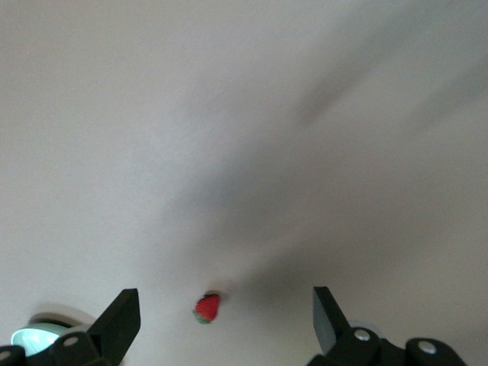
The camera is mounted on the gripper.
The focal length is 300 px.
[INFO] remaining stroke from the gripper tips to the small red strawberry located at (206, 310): 18.7 centimetres
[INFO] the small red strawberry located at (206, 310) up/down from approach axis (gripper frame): down 11.9 centimetres
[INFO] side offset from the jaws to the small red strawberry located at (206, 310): left 3.6 centimetres
